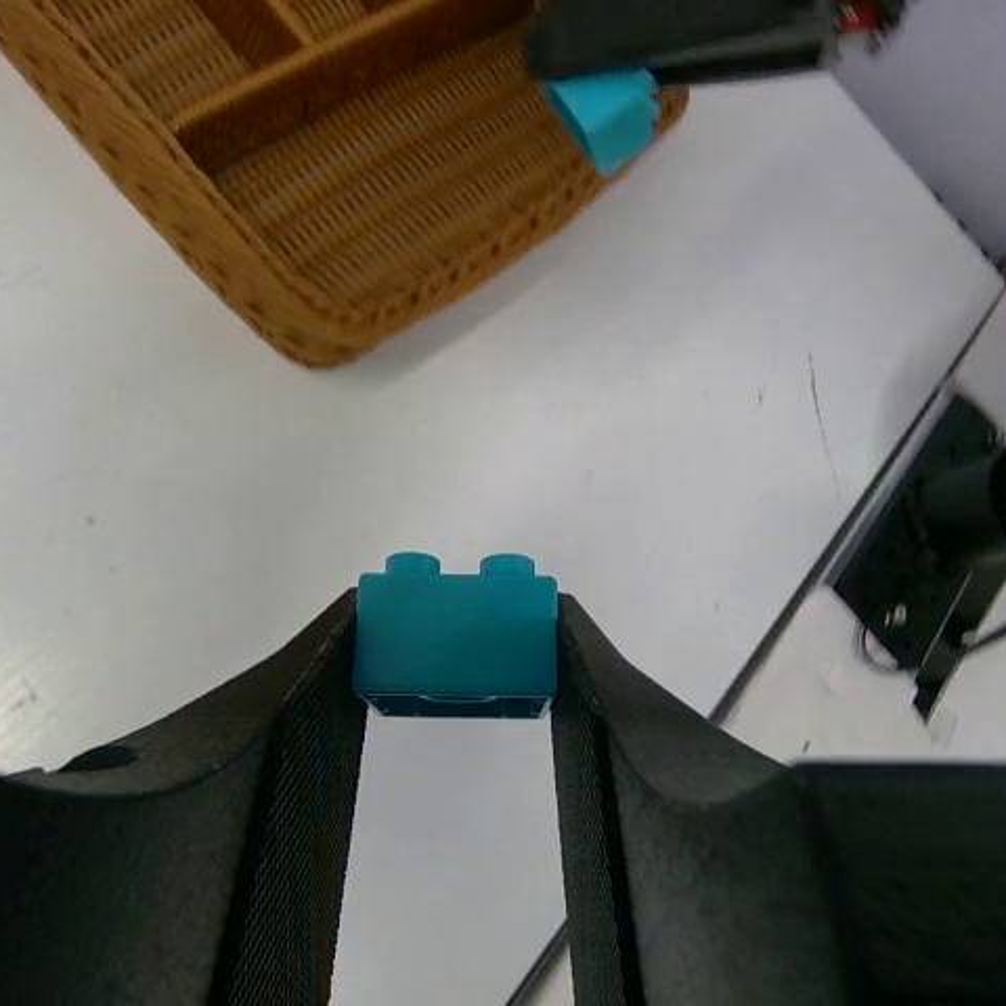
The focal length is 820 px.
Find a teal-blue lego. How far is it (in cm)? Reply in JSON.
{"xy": [608, 110], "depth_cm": 22.6}
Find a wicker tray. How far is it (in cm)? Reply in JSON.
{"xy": [348, 158], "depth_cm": 43.1}
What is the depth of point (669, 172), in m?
0.52
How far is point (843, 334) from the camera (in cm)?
54.6
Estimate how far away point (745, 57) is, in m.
0.24
